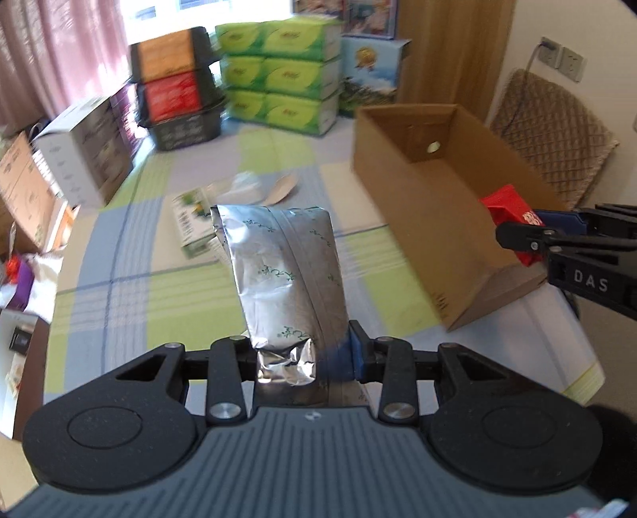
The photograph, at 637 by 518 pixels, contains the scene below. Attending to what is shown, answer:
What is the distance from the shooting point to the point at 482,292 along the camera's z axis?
0.28 meters

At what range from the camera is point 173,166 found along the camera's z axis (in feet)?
1.88

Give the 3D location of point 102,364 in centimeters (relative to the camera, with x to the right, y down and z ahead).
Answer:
(-29.3, 15.2, 30.9)

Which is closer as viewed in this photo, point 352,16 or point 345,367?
point 345,367

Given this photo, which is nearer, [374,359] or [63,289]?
[374,359]

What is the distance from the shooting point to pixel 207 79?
52.4 centimetres

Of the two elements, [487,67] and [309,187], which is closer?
[309,187]

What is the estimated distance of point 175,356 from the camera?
0.08 meters

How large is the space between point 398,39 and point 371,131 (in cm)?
39.8

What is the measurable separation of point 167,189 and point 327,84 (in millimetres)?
394

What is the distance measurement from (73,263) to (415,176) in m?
0.58

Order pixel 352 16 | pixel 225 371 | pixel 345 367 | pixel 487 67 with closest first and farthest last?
pixel 225 371
pixel 345 367
pixel 352 16
pixel 487 67

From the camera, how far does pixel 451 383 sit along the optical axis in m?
0.07

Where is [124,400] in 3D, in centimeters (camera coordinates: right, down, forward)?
(-4.7, 3.6, 5.5)

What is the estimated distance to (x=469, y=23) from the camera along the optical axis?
0.65 metres

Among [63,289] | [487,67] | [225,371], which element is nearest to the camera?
[225,371]

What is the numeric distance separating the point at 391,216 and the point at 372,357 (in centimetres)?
35.6

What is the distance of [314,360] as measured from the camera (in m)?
0.11

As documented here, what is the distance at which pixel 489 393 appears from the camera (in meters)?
0.06

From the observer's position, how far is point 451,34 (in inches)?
26.57

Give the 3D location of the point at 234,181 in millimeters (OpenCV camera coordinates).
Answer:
(-146, -129, 507)

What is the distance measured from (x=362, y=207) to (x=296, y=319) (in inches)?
15.72

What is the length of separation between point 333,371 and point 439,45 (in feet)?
3.26
